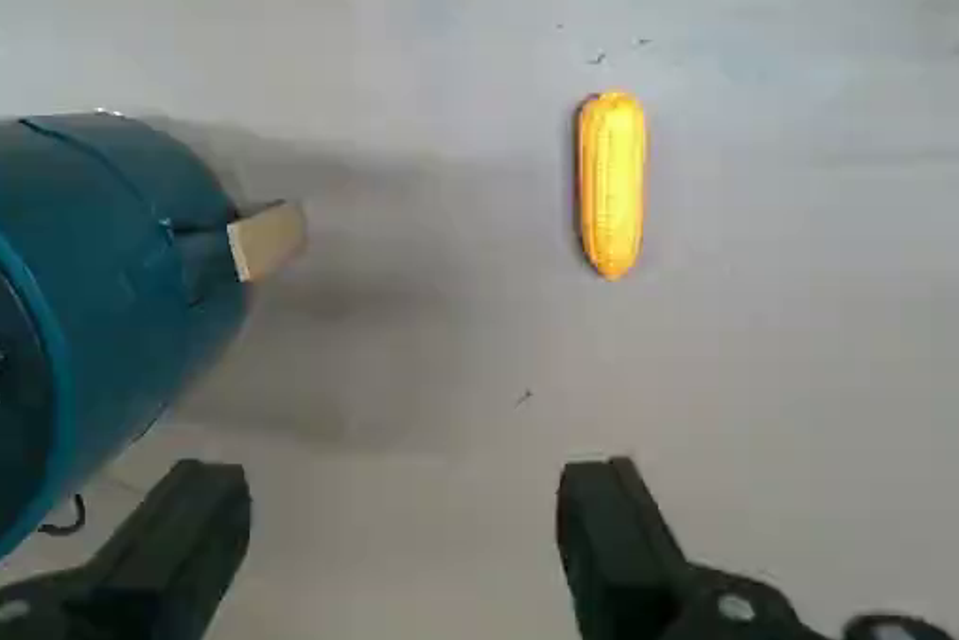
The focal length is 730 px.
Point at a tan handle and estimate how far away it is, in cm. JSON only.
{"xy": [267, 237], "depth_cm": 47.5}
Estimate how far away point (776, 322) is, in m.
0.570
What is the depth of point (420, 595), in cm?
61.8
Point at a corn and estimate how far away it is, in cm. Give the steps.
Pixel: (611, 141)
Opposite edges: (611, 93), (611, 279)
Span in pixels = 279 - 93 = 186 px
True span ≈ 13.4 cm
Depth = focal length · true span / span in pixels = 730 · 13.4 / 186 = 52.6 cm
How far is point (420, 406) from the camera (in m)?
0.587
